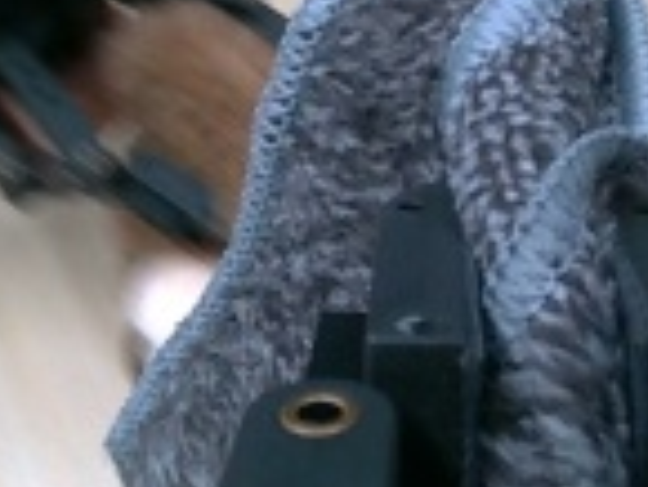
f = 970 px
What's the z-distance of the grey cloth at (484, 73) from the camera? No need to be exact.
10 cm

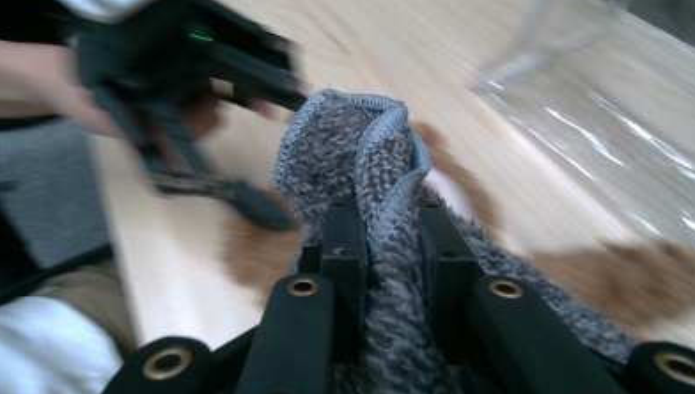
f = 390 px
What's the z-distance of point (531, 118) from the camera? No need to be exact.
36 cm

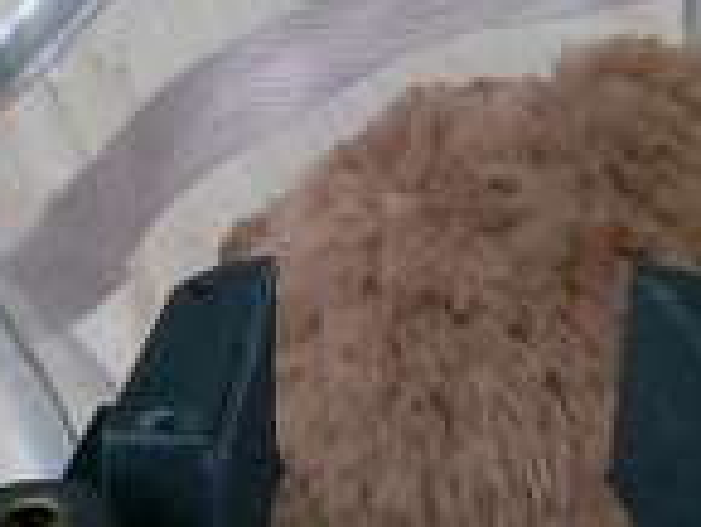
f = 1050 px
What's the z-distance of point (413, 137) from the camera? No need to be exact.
21 cm

